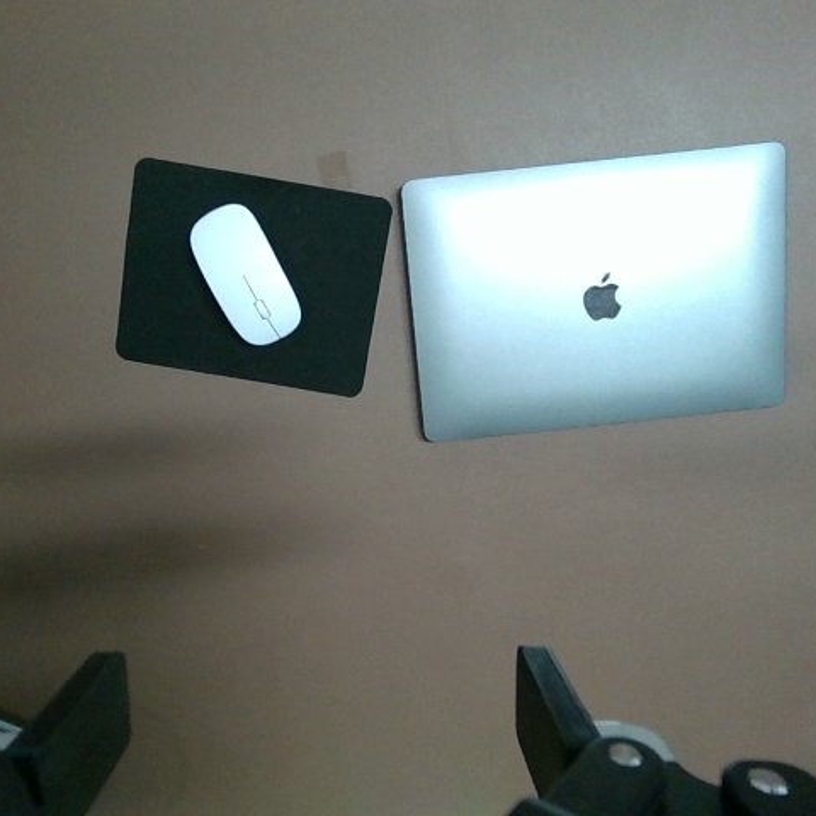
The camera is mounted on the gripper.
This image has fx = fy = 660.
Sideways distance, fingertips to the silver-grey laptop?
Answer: 19.2 cm right, more or less.
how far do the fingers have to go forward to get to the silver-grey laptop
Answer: Roughly 37.7 cm.
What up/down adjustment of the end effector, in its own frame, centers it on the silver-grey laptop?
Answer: Should be 12.8 cm up.
